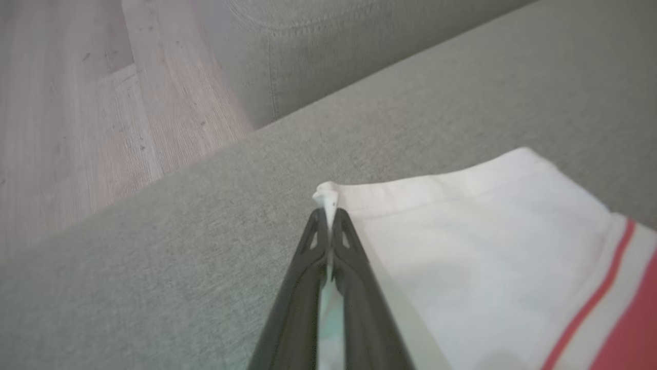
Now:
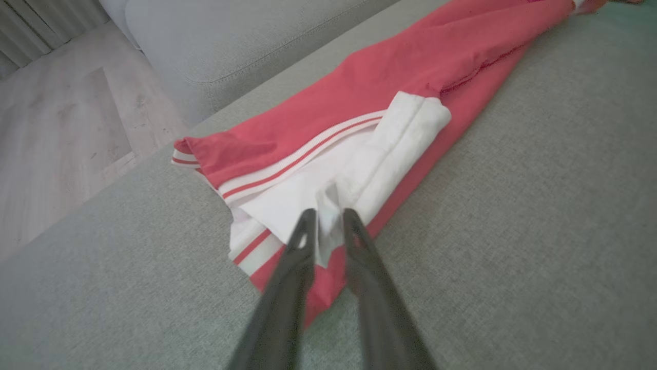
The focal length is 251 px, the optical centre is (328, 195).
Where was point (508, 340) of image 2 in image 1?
out of view
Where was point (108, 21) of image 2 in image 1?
out of view
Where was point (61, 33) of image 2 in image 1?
out of view
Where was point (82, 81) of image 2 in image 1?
out of view
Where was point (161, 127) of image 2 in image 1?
[174, 38]
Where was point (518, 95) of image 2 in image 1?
out of view
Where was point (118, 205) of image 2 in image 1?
[118, 337]
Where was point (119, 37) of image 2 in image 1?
out of view
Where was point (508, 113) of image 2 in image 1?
out of view
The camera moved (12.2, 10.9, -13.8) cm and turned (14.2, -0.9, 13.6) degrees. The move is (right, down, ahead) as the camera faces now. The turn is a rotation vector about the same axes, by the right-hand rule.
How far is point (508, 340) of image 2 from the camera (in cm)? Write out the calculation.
Match in image 1: out of view, so can't triangulate
Depth ≈ 11.5 cm
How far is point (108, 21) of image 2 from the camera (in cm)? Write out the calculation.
Match in image 1: out of view, so can't triangulate
Depth ≈ 228.8 cm
